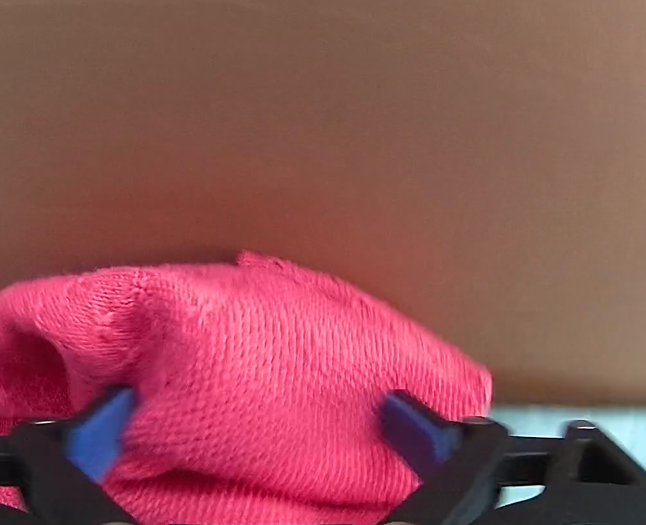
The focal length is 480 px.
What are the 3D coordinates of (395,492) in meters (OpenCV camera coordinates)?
(0.024, 0.069, 0.134)

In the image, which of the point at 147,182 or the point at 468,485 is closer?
the point at 468,485

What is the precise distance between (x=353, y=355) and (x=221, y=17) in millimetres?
139

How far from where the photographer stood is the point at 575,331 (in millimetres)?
261

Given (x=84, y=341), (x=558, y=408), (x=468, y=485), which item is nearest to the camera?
(x=468, y=485)

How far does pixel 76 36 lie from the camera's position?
6.82 inches

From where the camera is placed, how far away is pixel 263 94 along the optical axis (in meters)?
0.19

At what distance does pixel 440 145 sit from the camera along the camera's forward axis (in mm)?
204

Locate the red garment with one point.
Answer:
[258, 361]

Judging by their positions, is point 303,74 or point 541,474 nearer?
point 541,474

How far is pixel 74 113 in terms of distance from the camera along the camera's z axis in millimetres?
192

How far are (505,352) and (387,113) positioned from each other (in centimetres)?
15.7

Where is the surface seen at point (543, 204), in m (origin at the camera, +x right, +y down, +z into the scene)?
(0.108, -0.029, 0.218)

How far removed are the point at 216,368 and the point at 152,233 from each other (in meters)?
0.13

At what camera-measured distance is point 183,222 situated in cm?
22.2

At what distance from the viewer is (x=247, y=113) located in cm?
19.6

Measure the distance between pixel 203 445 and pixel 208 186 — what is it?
130mm

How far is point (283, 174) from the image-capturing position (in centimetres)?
21.2
